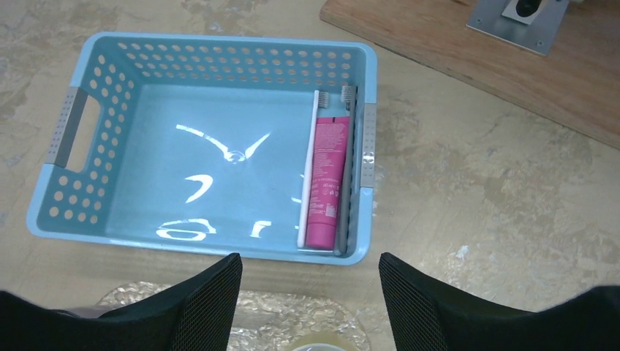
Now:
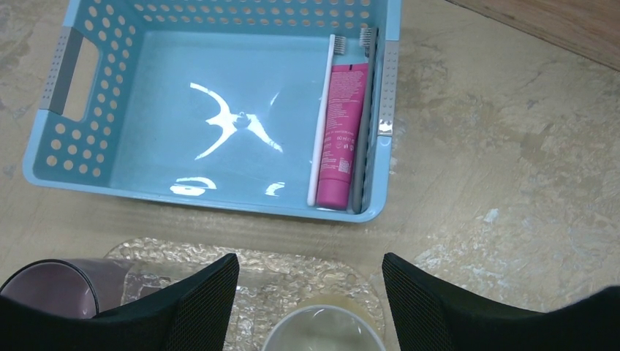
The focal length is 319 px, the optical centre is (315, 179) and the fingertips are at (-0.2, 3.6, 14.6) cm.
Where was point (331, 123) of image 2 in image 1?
[317, 171]
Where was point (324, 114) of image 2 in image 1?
[311, 162]
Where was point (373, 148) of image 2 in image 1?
[357, 196]
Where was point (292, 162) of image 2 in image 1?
[282, 206]
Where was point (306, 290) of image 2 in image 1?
[298, 328]
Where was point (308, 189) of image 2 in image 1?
[298, 232]
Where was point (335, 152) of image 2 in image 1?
[322, 198]
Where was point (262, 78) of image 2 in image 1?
[252, 127]
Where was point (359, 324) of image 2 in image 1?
out of view
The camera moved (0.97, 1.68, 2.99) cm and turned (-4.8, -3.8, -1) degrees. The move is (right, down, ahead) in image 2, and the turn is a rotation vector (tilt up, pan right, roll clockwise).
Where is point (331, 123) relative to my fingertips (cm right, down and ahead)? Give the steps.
Match in image 1: (317, 171)
Lens distortion: small
With the camera's turn undone = (317, 171) rotated by (4.8, 3.8, 1) degrees = (339, 144)
Disparity in y = 144 − 123 = 21 px
Pixels from centre = 144 − 179 = -35 px
Depth = (focal length × move down − pixels from centre × move ahead) / disparity = (319 × 1.68 − (-35) × 2.99) / 21 = (535.92 − (-104.65)) / 21 = 640.57 / 21 = 30.5 cm
Right of the camera = (x − centre x) × depth / focal length = (331 − 315) × 30.5 / 319 = 1.5 cm
Down from the camera = (y − centre y) × depth / focal length = (123 − 179) × 30.5 / 319 = -5.4 cm
Offset = (right, down, depth) − fingertips = (1.5, -5.4, 30.5) − (-0.2, 3.6, 14.6) = (1.7, -9.0, 15.9) cm
Would closing now pinch that exact spot? no
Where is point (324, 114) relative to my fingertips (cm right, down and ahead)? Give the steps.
Match in image 1: (311, 162)
Lens distortion: small
With the camera's turn undone = (311, 162) rotated by (4.8, 3.8, 1) degrees = (333, 135)
Disparity in y = 135 − 114 = 21 px
Pixels from centre = 135 − 179 = -44 px
Depth = (focal length × move down − pixels from centre × move ahead) / disparity = (319 × 1.68 − (-44) × 2.99) / 21 = (535.92 − (-131.56)) / 21 = 667.48 / 21 = 31.8 cm
Right of the camera = (x − centre x) × depth / focal length = (324 − 315) × 31.8 / 319 = 0.9 cm
Down from the camera = (y − centre y) × depth / focal length = (114 − 179) × 31.8 / 319 = -6.5 cm
Offset = (right, down, depth) − fingertips = (0.9, -6.5, 31.8) − (-0.2, 3.6, 14.6) = (1.1, -10.1, 17.2) cm
Would closing now pinch that exact spot? no
